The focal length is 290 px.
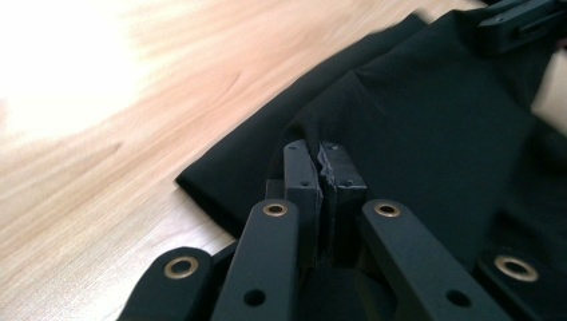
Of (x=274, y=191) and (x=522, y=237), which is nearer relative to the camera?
(x=274, y=191)

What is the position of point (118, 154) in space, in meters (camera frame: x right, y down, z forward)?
(-0.095, -0.004, 0.166)

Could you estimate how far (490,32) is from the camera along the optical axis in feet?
0.730

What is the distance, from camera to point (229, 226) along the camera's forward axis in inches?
6.20

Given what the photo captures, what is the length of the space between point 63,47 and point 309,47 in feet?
0.629

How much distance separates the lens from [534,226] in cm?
19.1

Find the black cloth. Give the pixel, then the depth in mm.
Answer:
[427,126], 216 mm

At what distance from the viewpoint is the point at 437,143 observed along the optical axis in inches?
8.30

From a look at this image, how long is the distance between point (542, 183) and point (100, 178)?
296mm

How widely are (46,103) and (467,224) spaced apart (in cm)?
27.2

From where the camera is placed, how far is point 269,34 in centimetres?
26.6

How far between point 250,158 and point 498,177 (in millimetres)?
177

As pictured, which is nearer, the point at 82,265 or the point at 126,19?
the point at 82,265

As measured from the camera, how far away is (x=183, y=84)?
0.679 feet

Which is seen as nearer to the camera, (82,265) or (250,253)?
(250,253)

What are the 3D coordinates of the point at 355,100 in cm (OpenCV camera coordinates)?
(5.1, -4.3, 20.9)

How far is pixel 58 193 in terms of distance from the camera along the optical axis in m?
0.147

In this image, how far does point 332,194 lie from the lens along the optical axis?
8.4 centimetres
